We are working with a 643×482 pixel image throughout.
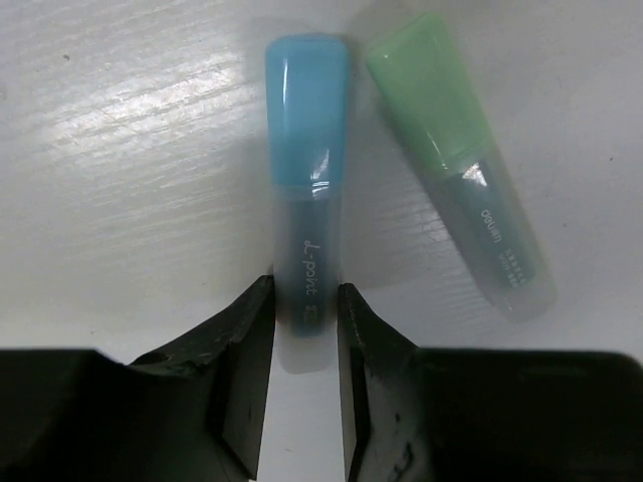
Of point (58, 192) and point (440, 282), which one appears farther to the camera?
point (440, 282)

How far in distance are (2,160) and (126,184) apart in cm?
3.9

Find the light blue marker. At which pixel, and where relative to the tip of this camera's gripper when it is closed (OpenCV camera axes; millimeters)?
(306, 182), offset (2, -36, -29)

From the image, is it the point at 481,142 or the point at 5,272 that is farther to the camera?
the point at 5,272

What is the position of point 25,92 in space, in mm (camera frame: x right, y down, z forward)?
(-91, -46, 119)

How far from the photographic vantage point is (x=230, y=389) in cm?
8.0

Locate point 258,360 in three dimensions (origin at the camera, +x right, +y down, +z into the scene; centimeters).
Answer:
(-1.8, 3.3, 11.3)

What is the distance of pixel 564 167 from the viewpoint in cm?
14.0

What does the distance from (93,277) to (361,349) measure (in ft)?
0.370

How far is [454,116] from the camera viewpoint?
0.384ft

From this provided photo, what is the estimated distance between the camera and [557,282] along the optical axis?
159 millimetres

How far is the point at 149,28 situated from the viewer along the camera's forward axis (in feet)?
0.376

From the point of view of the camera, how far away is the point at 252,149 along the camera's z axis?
13.0 cm

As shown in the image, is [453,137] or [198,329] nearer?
[198,329]

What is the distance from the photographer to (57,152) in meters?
0.127

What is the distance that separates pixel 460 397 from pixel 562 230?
0.144 meters

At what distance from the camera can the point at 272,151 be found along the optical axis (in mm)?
120

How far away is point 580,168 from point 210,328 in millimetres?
137
